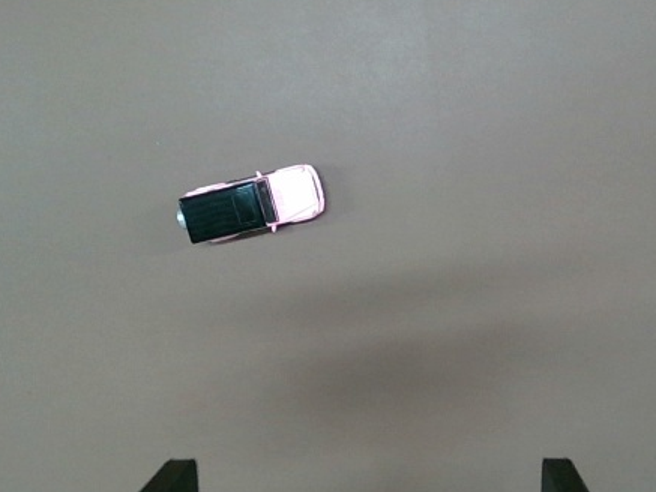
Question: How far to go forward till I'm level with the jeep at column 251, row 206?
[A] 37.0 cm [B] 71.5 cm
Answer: A

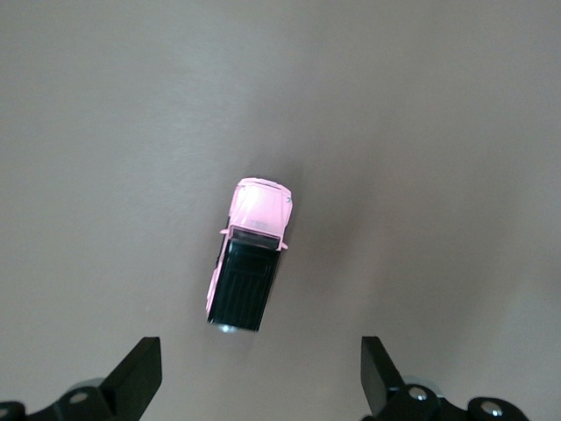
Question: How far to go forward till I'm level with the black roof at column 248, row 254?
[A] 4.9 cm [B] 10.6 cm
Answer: B

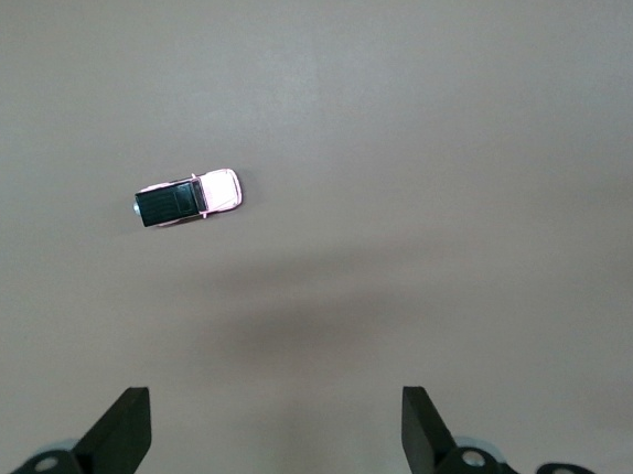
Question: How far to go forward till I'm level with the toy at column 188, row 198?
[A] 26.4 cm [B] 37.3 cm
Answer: B

